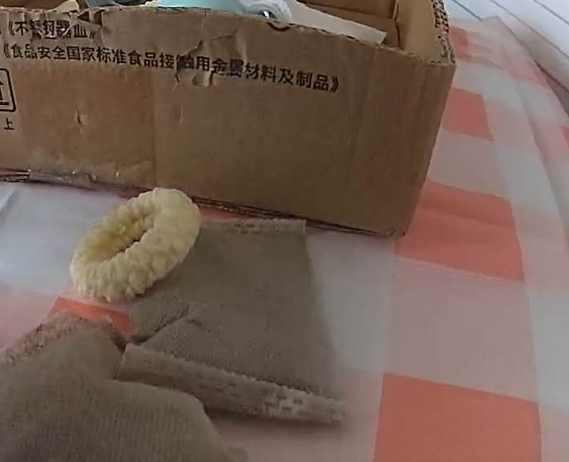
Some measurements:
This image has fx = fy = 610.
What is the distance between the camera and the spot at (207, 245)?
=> 19.9 cm
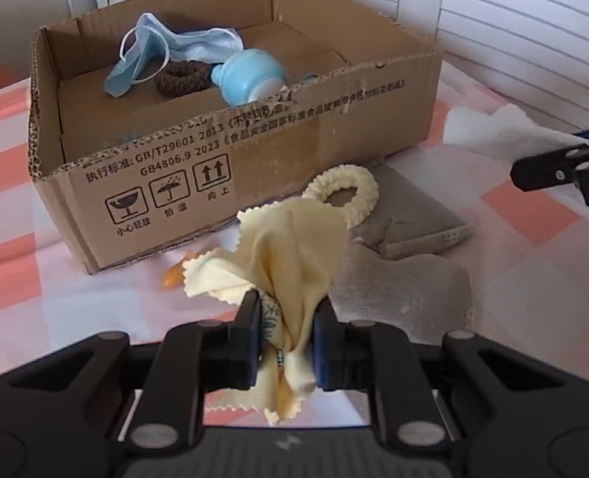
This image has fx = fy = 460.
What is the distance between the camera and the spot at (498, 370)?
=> 8.1 cm
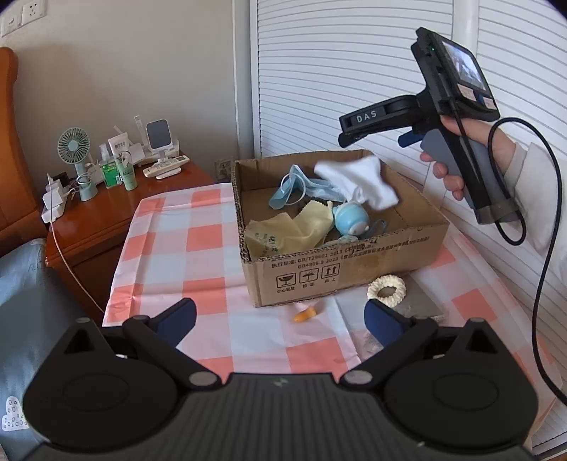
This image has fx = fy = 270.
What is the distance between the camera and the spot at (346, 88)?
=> 58.6 cm
